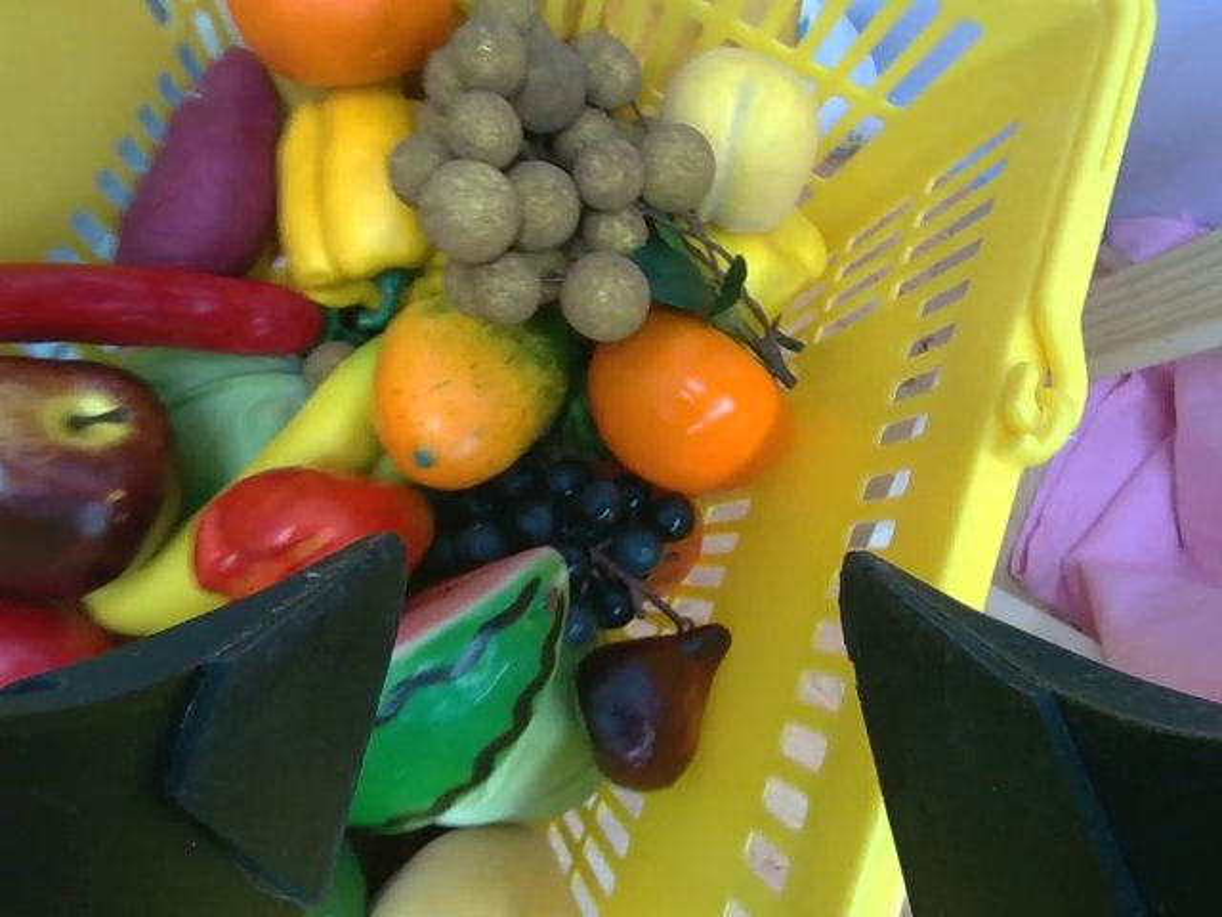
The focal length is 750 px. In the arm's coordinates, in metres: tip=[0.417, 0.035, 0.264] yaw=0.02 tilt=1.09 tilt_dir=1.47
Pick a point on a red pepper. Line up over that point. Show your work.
Red pepper: at (83, 304)
Going straight down, the gripper lands at: (557, 577)
Offset right in the picture ≈ -0.154 m
Offset up in the picture ≈ 0.082 m
Picture right, in the arm's axes = (cos(yaw), sin(yaw)) = (cos(0.02), sin(0.02)) = (1.000, 0.020)
Picture up, in the arm's axes = (-sin(yaw), cos(yaw)) = (-0.020, 1.000)
Move = offset right · picture right + offset up · picture up = -0.154 · (1.000, 0.020) + 0.082 · (-0.020, 1.000) = (-0.156, 0.079) m
Target = tip + move = (0.417, 0.035) + (-0.156, 0.079) = (0.261, 0.114) m
Distance to move = √((-0.156)² + 0.079²) = 0.175 m
Already lined up (within 0.02 m)? 0.175 ≥ 0.02, so no
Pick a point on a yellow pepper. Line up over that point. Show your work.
Yellow pepper: at (346, 228)
Going straight down, the gripper lands at: (557, 577)
Offset right in the picture ≈ -0.078 m
Offset up in the picture ≈ 0.122 m
Picture right, in the arm's axes = (cos(yaw), sin(yaw)) = (cos(0.02), sin(0.02)) = (1.000, 0.020)
Picture up, in the arm's axes = (-sin(yaw), cos(yaw)) = (-0.020, 1.000)
Move = offset right · picture right + offset up · picture up = -0.078 · (1.000, 0.020) + 0.122 · (-0.020, 1.000) = (-0.080, 0.120) m
Target = tip + move = (0.417, 0.035) + (-0.080, 0.120) = (0.337, 0.155) m
Distance to move = √((-0.080)² + 0.120²) = 0.144 m
Already lined up (within 0.02 m)? 0.144 ≥ 0.02, so no
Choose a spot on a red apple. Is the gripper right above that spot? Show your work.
Red apple: at (86, 440)
Going straight down, the gripper lands at: (557, 577)
Offset right in the picture ≈ -0.142 m
Offset up in the picture ≈ 0.036 m
Picture right, in the arm's axes = (cos(yaw), sin(yaw)) = (cos(0.02), sin(0.02)) = (1.000, 0.020)
Picture up, in the arm's axes = (-sin(yaw), cos(yaw)) = (-0.020, 1.000)
Move = offset right · picture right + offset up · picture up = -0.142 · (1.000, 0.020) + 0.036 · (-0.020, 1.000) = (-0.143, 0.033) m
Target = tip + move = (0.417, 0.035) + (-0.143, 0.033) = (0.274, 0.068) m
Distance to move = √((-0.143)² + 0.033²) = 0.147 m
Lined up (within 0.02 m)? 0.147 ≥ 0.02, so no
